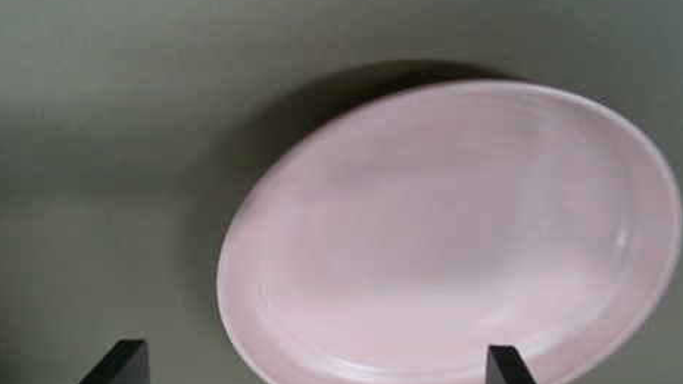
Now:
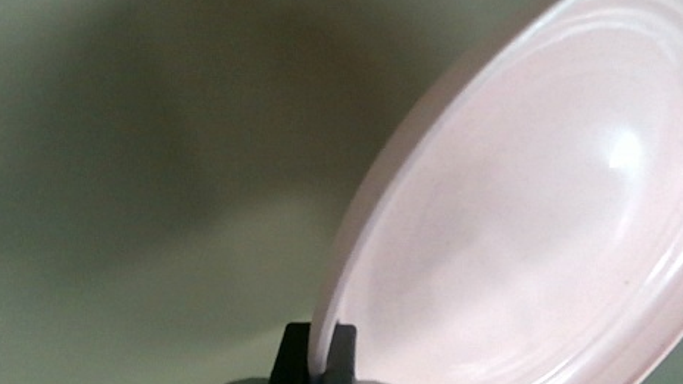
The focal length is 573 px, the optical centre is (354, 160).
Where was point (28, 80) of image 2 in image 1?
[443, 42]
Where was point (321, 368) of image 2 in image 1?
on the gripper
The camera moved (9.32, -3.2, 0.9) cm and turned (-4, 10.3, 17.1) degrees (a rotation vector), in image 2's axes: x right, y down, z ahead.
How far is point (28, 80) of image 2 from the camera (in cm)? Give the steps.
Match in image 1: (443, 42)
Lens distortion: small
Corrected for the turn = (443, 42) rotated by (4, -10.3, -17.1) degrees = (296, -5)
Parallax in x = 296 - 28 = 268 px
Pixels from centre = 296 - 354 = -58 px
Depth = (focal length * move right - pixels from centre * move ahead) / parallax = (573 * 9.32 - (-58) * 0.9) / 268 = (5340.36 - (-52.2)) / 268 = 5392.56 / 268 = 20.1 cm
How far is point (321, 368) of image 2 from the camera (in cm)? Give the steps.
Match in image 1: it moves with the camera, so can't triangulate
Depth: about 13.3 cm
